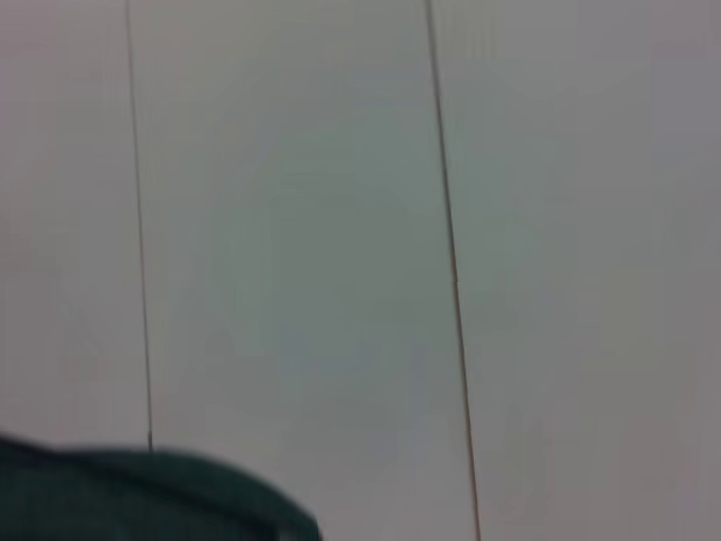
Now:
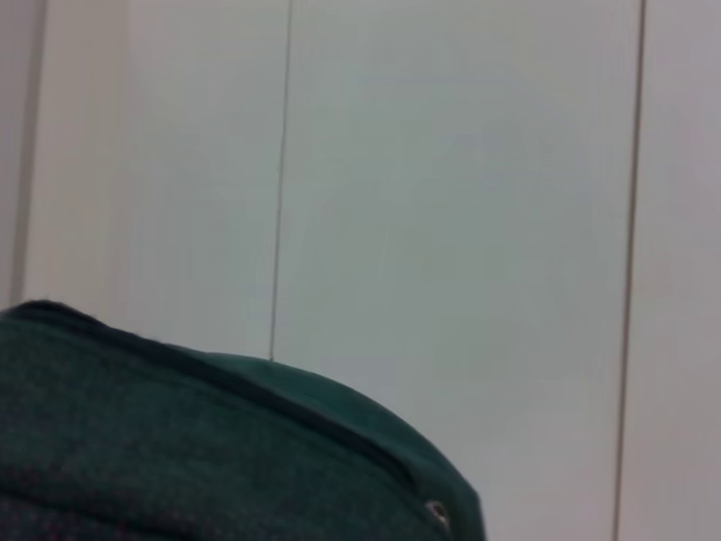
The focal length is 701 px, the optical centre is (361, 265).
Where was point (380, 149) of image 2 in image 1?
[233, 231]
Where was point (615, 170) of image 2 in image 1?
[432, 229]
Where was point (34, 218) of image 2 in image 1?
out of view
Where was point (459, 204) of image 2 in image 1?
[309, 273]
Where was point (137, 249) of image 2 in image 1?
[2, 356]
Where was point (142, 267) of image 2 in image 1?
[9, 374]
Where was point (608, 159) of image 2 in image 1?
[425, 221]
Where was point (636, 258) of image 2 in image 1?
[460, 301]
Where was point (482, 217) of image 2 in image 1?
[331, 282]
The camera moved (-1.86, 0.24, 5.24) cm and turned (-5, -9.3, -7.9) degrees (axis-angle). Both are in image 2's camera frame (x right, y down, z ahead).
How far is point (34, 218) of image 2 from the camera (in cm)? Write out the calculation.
Same point in image 1: out of view, so can't triangulate
Estimated depth ≈ 111.1 cm
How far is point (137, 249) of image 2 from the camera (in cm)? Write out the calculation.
Same point in image 1: (2, 356)
Lens distortion: small
With the camera's turn undone = (2, 356) rotated by (5, 9.3, 7.9) degrees = (132, 251)
Shift in x = 132 - 137 = -5 px, too small to triangulate
Estimated depth ≈ 87.3 cm
